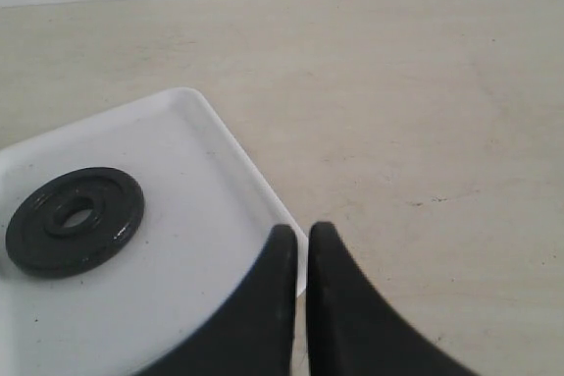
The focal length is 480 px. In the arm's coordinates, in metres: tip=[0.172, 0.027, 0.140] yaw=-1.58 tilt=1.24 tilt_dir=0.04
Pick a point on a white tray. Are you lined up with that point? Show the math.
White tray: at (188, 207)
Where the gripper would land, going straight down: below the picture
Error right in the picture ~ -0.103 m
Error up in the picture ~ 0.165 m
Picture right, in the arm's axes = (cos(yaw), sin(yaw)) = (cos(-1.58), sin(-1.58)) = (-0.009, -1.000)
Picture up, in the arm's axes = (-sin(yaw), cos(yaw)) = (1.000, -0.009)
Move = error right * picture right + error up * picture up = -0.103 * (-0.009, -1.000) + 0.165 * (1.000, -0.009) = (0.166, 0.102) m
New position = tip + move = (0.172, 0.027) + (0.166, 0.102) = (0.338, 0.129) m
Distance to move = sqrt(0.166**2 + 0.102**2) = 0.195 m
Lined up (within 0.02 m)? 0.195 >= 0.02, so no
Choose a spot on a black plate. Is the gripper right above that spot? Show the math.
Black plate: at (75, 222)
Where the gripper would land, going straight down: below the picture
Error right in the picture ~ -0.183 m
Error up in the picture ~ 0.156 m
Picture right, in the arm's axes = (cos(yaw), sin(yaw)) = (cos(-1.58), sin(-1.58)) = (-0.009, -1.000)
Picture up, in the arm's axes = (-sin(yaw), cos(yaw)) = (1.000, -0.009)
Move = error right * picture right + error up * picture up = -0.183 * (-0.009, -1.000) + 0.156 * (1.000, -0.009) = (0.158, 0.182) m
New position = tip + move = (0.172, 0.027) + (0.158, 0.182) = (0.330, 0.209) m
Distance to move = sqrt(0.158**2 + 0.182**2) = 0.241 m
Lined up (within 0.02 m)? 0.241 >= 0.02, so no
